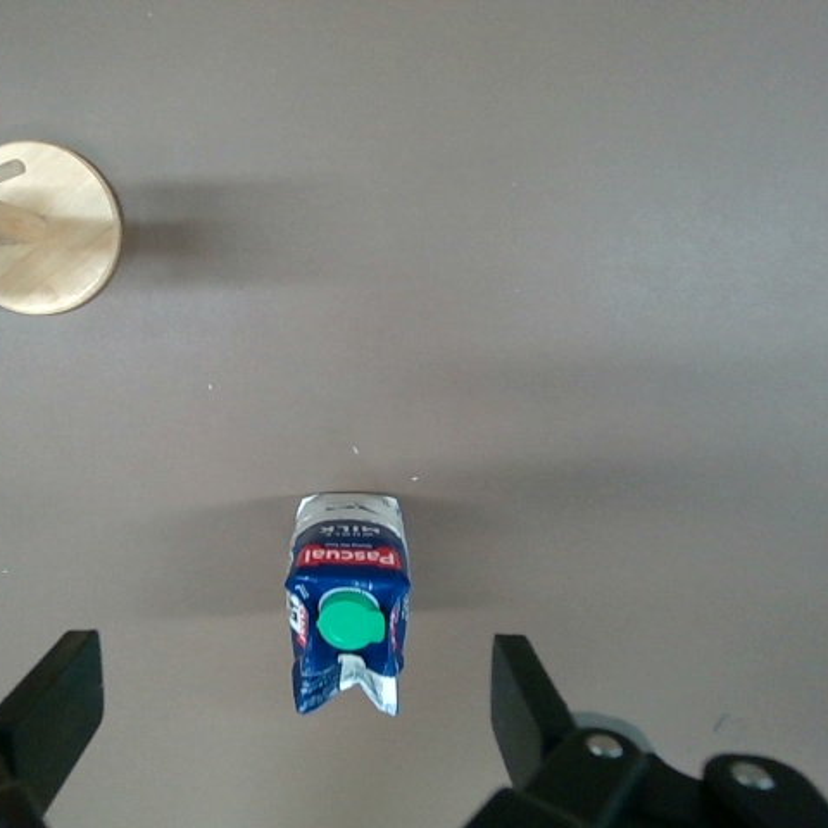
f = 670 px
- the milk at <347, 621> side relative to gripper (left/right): right
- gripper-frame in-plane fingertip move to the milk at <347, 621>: 1 cm right / 6 cm down
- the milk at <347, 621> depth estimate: 35 cm
